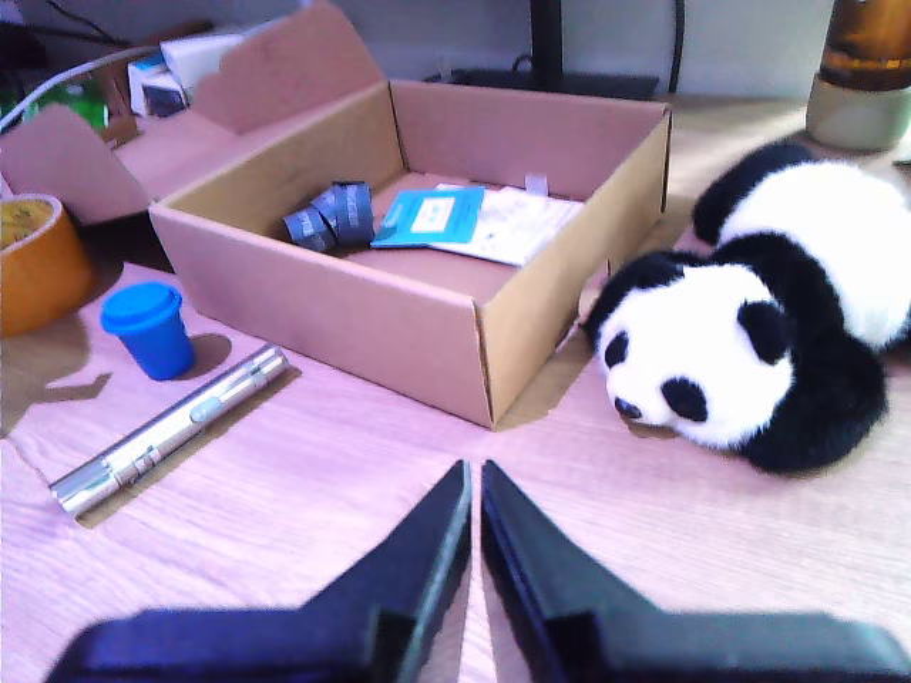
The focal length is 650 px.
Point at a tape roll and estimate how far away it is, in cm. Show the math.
Location: (49, 273)
Edge pixels: (47, 195), (47, 322)
Size in pixels = 322 − 195 = 127 px
Actual size ≈ 7.9 cm
Depth = focal length × actual size / size in pixels = 650 × 7.9 / 127 = 40.4 cm
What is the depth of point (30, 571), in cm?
25.1
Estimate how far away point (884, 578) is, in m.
0.211
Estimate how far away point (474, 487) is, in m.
0.246
